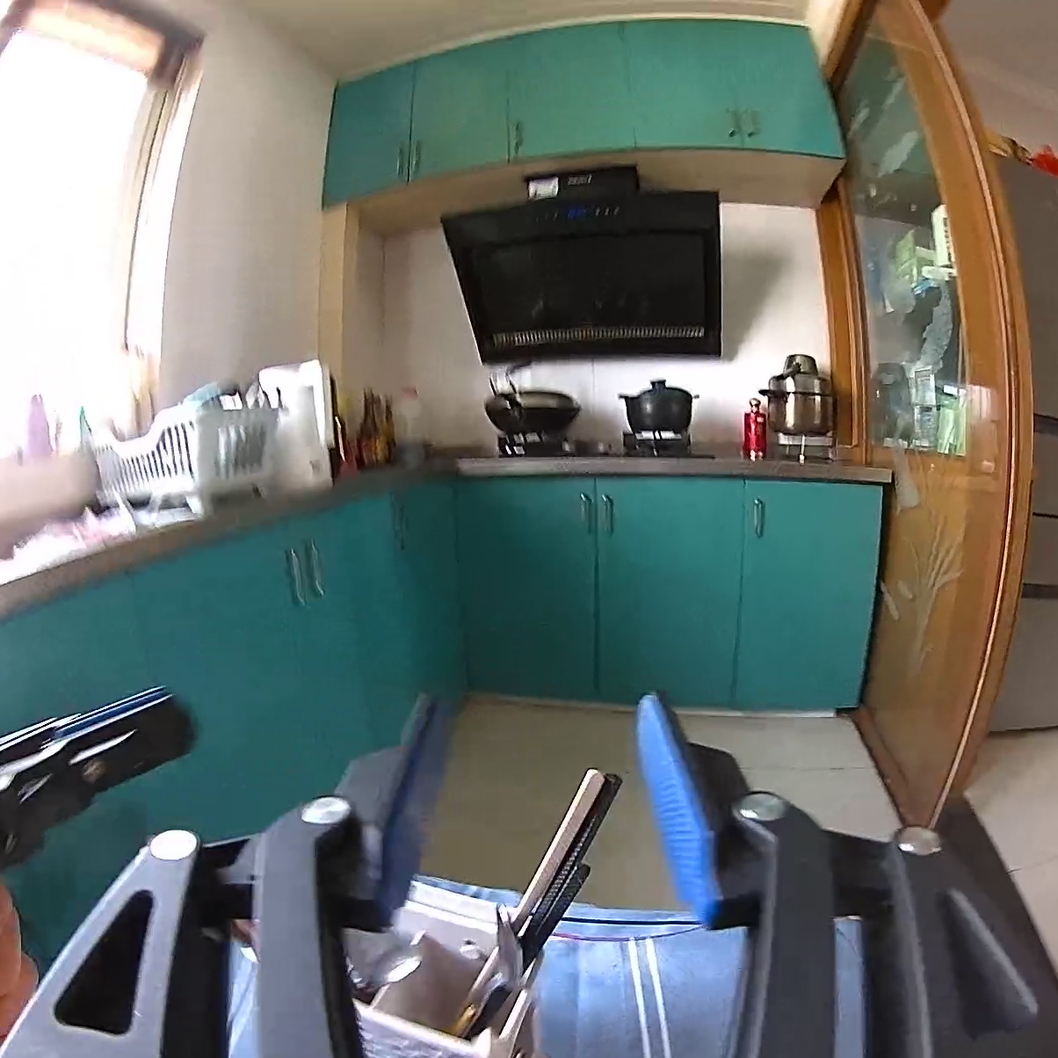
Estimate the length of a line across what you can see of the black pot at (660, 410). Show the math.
Physical size ≈ 21.7 cm
Edges: (626, 406), (692, 406)
Apparent size = 692 − 626 = 66 px
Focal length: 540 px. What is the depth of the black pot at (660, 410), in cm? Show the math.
Depth = focal length × physical size / apparent size = 540 × 21.7 / 66 = 177.5 cm
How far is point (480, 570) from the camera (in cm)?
169.9
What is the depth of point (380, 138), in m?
1.458
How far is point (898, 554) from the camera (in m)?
1.317
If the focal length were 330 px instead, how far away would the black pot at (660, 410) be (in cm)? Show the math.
Depth = focal length × physical size / apparent size = 330 × 21.7 / 66 = 108.5 cm
